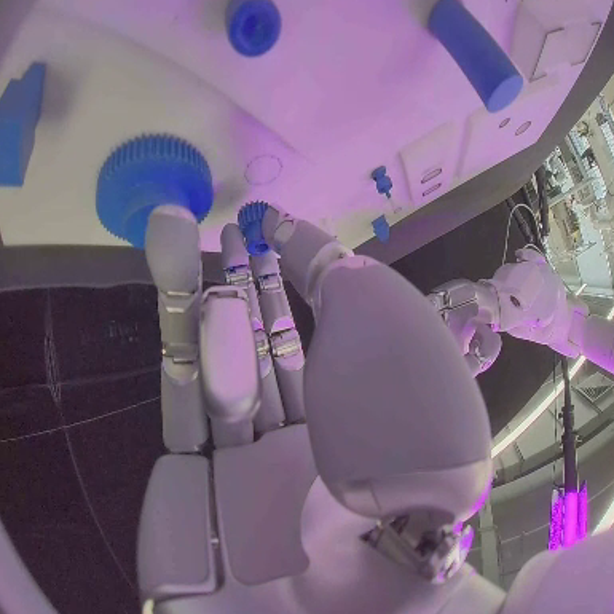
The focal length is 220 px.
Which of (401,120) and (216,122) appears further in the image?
(401,120)

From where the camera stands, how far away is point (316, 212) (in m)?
0.198

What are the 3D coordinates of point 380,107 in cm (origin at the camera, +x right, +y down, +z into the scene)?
(3.9, -8.9, 9.5)

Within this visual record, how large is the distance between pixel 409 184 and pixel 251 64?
0.605ft

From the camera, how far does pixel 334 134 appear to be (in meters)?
0.106

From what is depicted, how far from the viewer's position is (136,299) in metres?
0.552

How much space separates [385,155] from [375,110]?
0.057 metres

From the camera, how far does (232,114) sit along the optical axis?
0.078m

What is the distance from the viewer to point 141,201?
0.245 ft

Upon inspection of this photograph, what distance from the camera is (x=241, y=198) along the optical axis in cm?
13.7

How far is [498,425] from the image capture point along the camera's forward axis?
0.870m

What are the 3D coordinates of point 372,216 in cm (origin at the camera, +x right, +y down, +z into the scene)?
(8.3, -9.3, 25.6)

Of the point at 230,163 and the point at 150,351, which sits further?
the point at 150,351

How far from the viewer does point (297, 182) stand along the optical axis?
145 millimetres

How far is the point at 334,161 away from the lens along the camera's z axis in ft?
0.446

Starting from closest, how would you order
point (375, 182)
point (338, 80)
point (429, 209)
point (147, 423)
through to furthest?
point (338, 80)
point (375, 182)
point (429, 209)
point (147, 423)

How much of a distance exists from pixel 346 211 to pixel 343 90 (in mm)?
140

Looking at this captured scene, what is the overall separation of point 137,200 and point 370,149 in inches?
5.74

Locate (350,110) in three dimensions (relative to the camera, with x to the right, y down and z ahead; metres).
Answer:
(0.021, -0.083, 0.093)

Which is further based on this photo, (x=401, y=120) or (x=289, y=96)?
(x=401, y=120)

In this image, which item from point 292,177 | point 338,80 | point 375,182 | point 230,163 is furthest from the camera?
point 375,182

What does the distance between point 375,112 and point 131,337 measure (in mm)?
730

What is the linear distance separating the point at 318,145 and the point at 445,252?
708 mm
